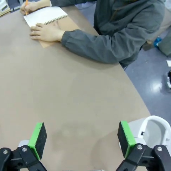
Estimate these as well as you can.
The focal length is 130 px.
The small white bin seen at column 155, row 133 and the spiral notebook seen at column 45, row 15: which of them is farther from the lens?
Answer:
the spiral notebook
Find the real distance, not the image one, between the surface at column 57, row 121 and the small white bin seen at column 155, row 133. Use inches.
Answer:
approximately 14.0 inches
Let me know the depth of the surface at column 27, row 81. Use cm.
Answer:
approximately 47.2 centimetres
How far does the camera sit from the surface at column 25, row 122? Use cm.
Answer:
approximately 41.6 centimetres
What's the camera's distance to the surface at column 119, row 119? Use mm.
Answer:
approximately 466 millimetres
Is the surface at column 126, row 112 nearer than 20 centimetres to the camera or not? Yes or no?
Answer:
no
